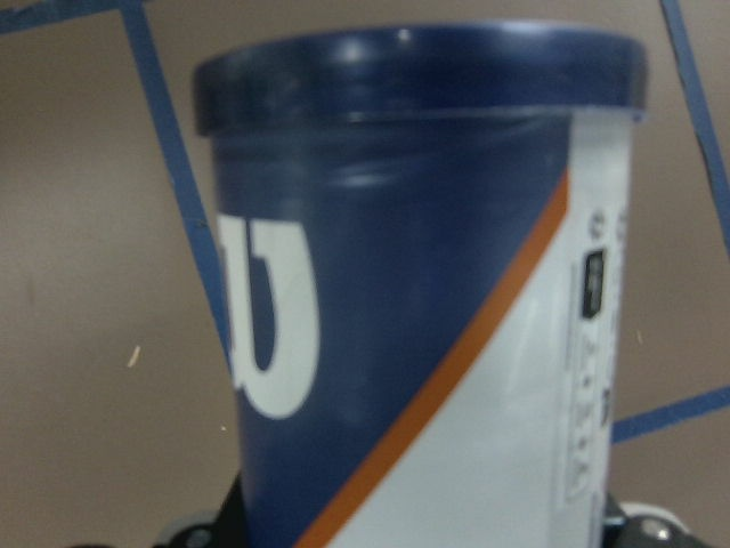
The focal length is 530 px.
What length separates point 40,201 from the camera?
0.721 feet

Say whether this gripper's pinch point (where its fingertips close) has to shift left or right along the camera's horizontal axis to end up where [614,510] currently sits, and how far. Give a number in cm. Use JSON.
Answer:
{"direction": "right", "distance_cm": 4.1}

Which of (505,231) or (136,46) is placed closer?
(505,231)

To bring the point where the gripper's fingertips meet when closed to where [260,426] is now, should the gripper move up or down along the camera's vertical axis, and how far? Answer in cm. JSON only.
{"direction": "up", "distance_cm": 2.9}

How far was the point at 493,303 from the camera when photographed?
8.6cm

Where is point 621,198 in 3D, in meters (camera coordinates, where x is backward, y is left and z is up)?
(-0.125, -0.060, 0.018)

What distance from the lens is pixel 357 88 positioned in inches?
3.09

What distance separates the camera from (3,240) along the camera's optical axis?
0.716ft

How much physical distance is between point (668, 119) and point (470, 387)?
0.224m

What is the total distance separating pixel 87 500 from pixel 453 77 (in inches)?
9.09

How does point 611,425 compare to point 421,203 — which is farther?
point 611,425

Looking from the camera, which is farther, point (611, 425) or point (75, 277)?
point (611, 425)

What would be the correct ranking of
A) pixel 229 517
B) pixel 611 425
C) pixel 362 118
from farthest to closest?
pixel 611 425, pixel 229 517, pixel 362 118

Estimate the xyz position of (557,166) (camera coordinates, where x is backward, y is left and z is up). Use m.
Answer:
(-0.088, -0.032, 0.018)

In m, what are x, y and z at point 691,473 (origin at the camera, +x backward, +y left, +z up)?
(-0.250, -0.154, -0.094)

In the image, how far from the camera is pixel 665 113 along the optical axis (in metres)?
0.248

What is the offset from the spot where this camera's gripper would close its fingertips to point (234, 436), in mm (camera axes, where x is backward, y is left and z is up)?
(-68, 69, -12)

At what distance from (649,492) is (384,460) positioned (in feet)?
0.714

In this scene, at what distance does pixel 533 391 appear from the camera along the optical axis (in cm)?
9.1

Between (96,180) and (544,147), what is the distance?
7.81 inches

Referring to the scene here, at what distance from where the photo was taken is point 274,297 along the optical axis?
0.303ft

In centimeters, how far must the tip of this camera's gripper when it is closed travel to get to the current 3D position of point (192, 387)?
10.9

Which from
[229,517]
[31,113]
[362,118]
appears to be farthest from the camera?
[31,113]

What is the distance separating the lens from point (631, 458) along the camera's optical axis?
247 mm

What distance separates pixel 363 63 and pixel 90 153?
0.609 ft

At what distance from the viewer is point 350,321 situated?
8.6 cm

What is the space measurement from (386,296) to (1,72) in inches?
8.75
